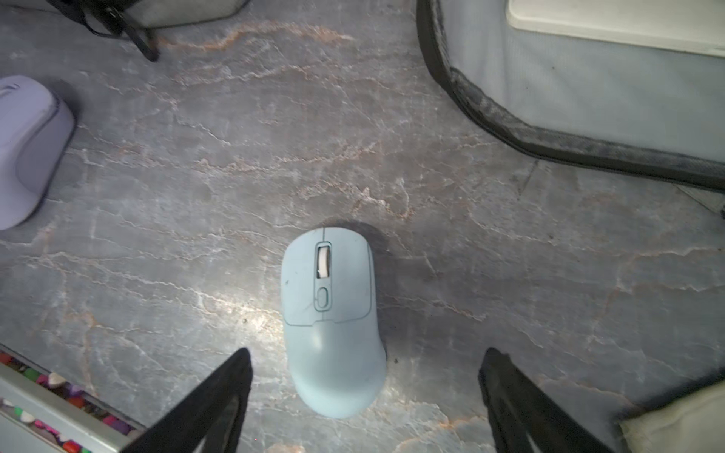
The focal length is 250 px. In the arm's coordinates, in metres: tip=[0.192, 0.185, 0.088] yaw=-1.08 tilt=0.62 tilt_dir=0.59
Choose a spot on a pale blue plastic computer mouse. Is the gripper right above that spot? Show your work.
Pale blue plastic computer mouse: at (330, 324)
Going straight down, the gripper lands at: (368, 335)
Gap right in the image ≈ -0.021 m
Gap up in the image ≈ 0.005 m
Image right, in the arm's axes = (cos(yaw), sin(yaw)) = (cos(-1.08), sin(-1.08)) = (0.471, -0.882)
Image up, in the arm's axes = (-sin(yaw), cos(yaw)) = (0.882, 0.471)
Move = gap right × image right + gap up × image up = -0.021 × (0.471, -0.882) + 0.005 × (0.882, 0.471) = (-0.005, 0.021) m
Goal = tip + move = (0.192, 0.185) + (-0.005, 0.021) = (0.187, 0.206) m
Length of the move = √((-0.005)² + 0.021²) = 0.022 m
Lined up (within 0.02 m)? 0.022 ≥ 0.02, so no
